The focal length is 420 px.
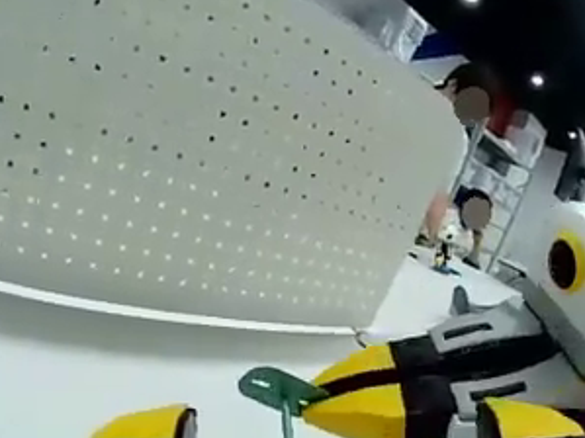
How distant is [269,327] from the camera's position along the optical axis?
1.717ft

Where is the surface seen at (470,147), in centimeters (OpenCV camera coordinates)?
(163.0, -66.0, 351.8)

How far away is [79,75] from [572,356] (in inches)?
15.39

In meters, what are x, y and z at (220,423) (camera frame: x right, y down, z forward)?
(-0.063, 0.170, 0.314)

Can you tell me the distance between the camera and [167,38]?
33.0cm

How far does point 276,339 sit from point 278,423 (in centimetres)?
15.9

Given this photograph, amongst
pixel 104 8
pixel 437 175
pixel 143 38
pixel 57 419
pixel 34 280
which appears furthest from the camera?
pixel 437 175

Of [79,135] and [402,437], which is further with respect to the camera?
[79,135]

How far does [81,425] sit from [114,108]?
25.8cm

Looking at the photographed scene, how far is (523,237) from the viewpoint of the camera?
476.4cm

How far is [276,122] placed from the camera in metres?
0.42

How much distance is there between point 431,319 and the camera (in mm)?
826

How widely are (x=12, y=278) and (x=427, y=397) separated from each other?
37.5 centimetres

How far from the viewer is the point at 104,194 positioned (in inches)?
14.02

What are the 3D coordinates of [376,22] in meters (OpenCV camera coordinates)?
(0.618, -1.502, 2.857)

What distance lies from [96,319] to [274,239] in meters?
0.22

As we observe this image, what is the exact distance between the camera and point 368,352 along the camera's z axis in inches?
7.55

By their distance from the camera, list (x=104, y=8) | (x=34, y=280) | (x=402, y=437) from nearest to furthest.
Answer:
(x=402, y=437), (x=104, y=8), (x=34, y=280)

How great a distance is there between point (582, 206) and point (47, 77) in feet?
1.25

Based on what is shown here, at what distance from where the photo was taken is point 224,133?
0.39 meters

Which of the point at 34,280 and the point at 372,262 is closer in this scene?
the point at 34,280

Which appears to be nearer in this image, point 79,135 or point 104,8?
point 104,8

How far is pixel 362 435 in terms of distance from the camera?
16.0 cm
